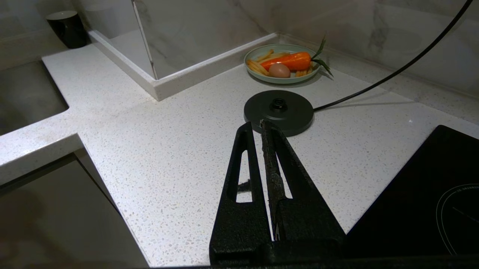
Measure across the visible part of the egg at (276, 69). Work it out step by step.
Actual size ≈ 4.9 cm
Edge pixels: (269, 69), (290, 71)
Apparent size = √((290 - 269)² + (71 - 69)²) = 21 px
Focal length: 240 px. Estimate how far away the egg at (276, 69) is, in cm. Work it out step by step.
Depth = focal length × actual size / apparent size = 240 × 4.9 / 21 = 56.0 cm
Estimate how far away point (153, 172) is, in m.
0.404
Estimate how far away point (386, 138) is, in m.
0.433
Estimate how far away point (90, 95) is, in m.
0.587
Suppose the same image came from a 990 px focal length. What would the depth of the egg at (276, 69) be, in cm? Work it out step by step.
Depth = focal length × actual size / apparent size = 990 × 4.9 / 21 = 231.0 cm
